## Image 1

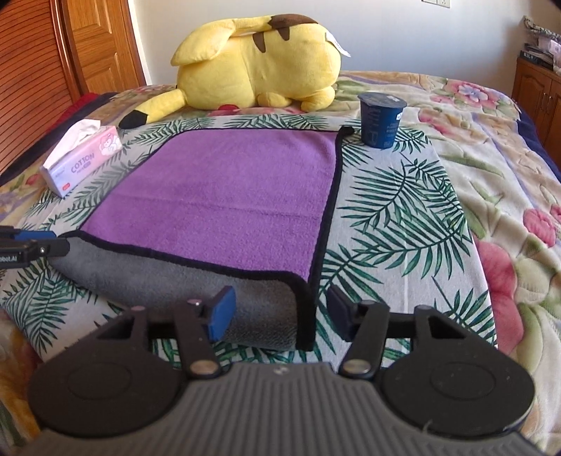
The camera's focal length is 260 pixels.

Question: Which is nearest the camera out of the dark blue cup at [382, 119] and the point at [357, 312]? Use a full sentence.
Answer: When the dark blue cup at [382, 119] and the point at [357, 312] are compared by distance to the camera, the closer is the point at [357, 312].

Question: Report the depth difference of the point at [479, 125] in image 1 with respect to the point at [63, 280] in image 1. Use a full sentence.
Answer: The depth gap between the point at [63, 280] in image 1 and the farther point at [479, 125] in image 1 is 234 mm.

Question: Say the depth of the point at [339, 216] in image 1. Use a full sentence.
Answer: The point at [339, 216] in image 1 has a depth from the camera of 238 mm.

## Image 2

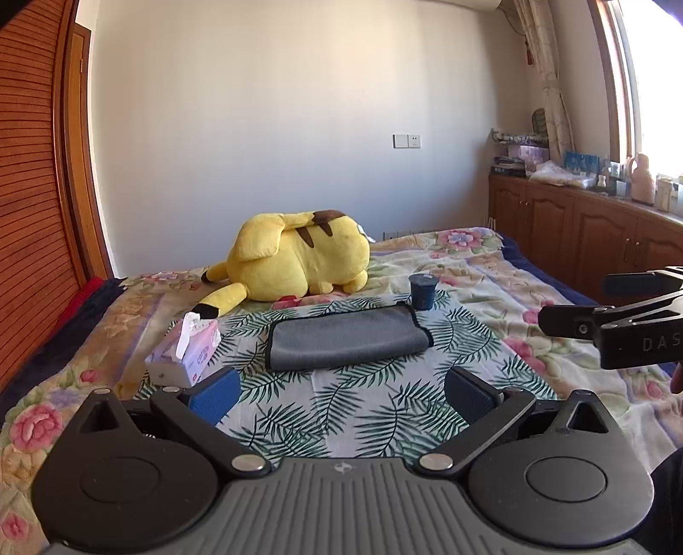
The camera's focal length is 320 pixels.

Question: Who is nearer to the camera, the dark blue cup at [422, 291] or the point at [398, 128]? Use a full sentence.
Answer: Of the dark blue cup at [422, 291] and the point at [398, 128], the lower depth value goes to the dark blue cup at [422, 291].

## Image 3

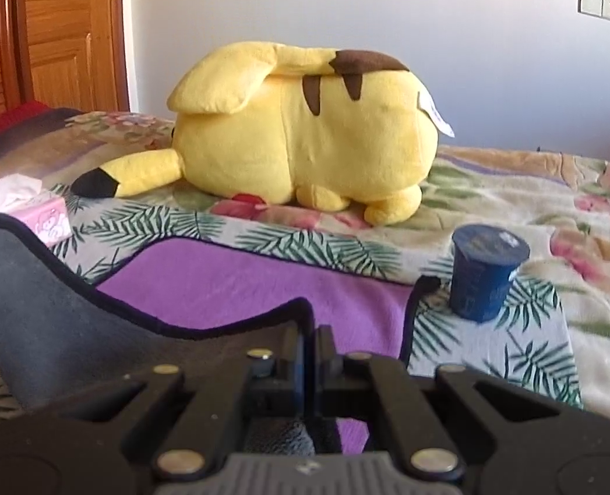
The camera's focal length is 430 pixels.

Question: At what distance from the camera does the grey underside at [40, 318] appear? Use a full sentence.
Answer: The distance from the camera to the grey underside at [40, 318] is 190 mm.

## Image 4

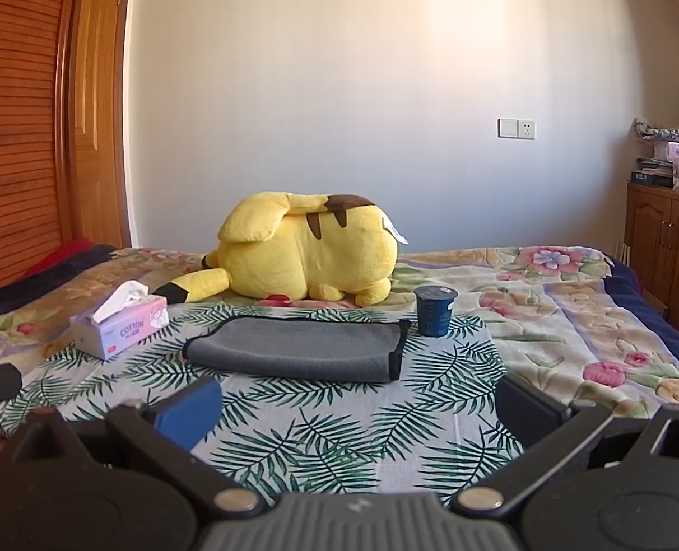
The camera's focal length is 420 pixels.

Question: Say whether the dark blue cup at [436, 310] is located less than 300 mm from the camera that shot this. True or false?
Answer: false

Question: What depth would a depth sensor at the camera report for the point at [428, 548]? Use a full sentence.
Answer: In camera coordinates, the point at [428, 548] has a depth of 45 mm.

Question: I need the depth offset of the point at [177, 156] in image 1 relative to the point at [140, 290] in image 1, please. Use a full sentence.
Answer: Relative to the camera, the point at [177, 156] in image 1 is deeper than the point at [140, 290] in image 1 by 168 mm.

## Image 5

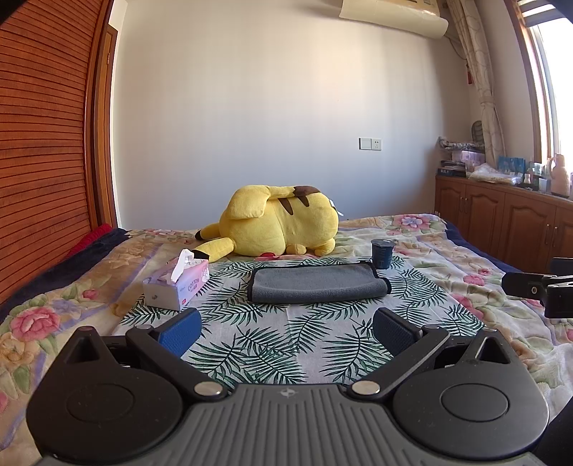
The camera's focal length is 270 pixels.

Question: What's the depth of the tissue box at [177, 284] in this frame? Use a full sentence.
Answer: From the viewpoint of this photo, the tissue box at [177, 284] is 467 mm away.

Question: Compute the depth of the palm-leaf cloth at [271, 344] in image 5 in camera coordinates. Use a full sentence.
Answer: Looking through the camera, the palm-leaf cloth at [271, 344] in image 5 is about 391 mm away.

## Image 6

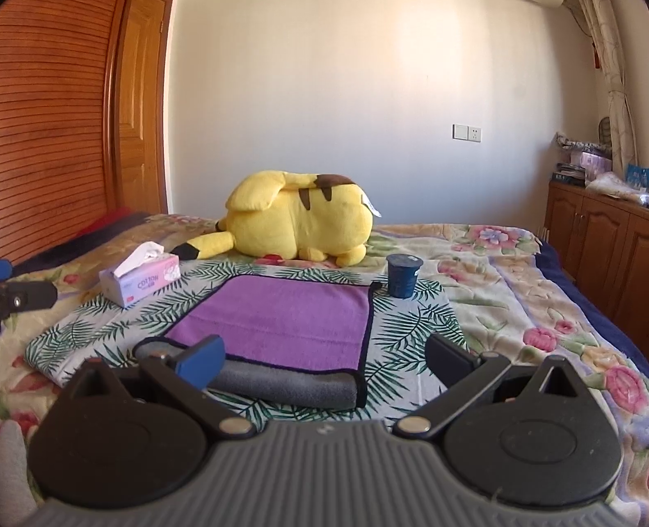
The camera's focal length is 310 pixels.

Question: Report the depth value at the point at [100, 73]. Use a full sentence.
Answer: The point at [100, 73] sits 676 mm from the camera.

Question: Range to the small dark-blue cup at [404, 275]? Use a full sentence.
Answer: The distance from the camera to the small dark-blue cup at [404, 275] comes out to 518 mm.

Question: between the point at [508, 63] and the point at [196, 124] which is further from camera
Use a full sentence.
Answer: Seen from the camera, of the point at [508, 63] and the point at [196, 124] the further one is the point at [196, 124].

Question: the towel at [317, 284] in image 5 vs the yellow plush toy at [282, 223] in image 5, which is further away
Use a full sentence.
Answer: Between the towel at [317, 284] in image 5 and the yellow plush toy at [282, 223] in image 5, the greater distance from the camera belongs to the yellow plush toy.

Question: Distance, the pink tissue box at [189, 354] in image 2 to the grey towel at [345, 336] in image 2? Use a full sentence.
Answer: Taking depth into account, the pink tissue box at [189, 354] in image 2 and the grey towel at [345, 336] in image 2 are 282 mm apart.

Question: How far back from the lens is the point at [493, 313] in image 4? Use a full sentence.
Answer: From where the picture was taken, the point at [493, 313] in image 4 is about 749 mm away.

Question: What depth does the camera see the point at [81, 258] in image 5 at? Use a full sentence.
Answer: As far as I can tell, the point at [81, 258] in image 5 is 630 mm from the camera.

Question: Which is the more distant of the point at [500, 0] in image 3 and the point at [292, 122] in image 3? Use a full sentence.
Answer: Depth comparison of the point at [500, 0] in image 3 and the point at [292, 122] in image 3: the farther is the point at [500, 0] in image 3.

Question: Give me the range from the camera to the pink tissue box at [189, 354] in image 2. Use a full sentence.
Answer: Looking through the camera, the pink tissue box at [189, 354] in image 2 is about 479 mm away.

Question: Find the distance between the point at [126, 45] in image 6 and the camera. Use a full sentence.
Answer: The distance from the camera to the point at [126, 45] in image 6 is 1167 mm.

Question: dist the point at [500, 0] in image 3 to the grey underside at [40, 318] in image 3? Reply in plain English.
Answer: Straight-line distance, the point at [500, 0] in image 3 to the grey underside at [40, 318] in image 3: 1512 mm.

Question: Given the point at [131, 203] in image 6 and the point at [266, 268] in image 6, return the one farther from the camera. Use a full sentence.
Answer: Looking at the point at [131, 203] in image 6 and the point at [266, 268] in image 6, the one further back is the point at [131, 203] in image 6.

